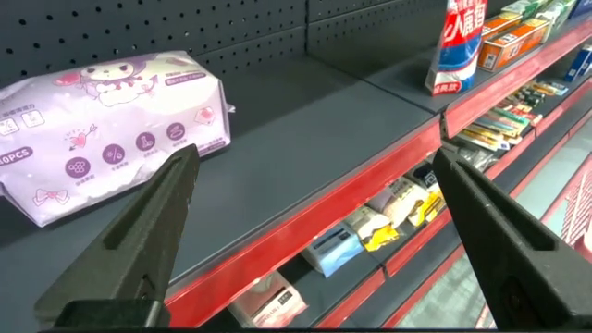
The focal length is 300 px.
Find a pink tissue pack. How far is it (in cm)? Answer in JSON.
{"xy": [97, 120], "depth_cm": 27.6}
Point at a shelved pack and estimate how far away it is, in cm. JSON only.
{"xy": [453, 67], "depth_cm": 44.4}
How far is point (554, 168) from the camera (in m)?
1.637
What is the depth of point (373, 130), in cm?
41.0
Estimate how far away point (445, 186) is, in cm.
12.0
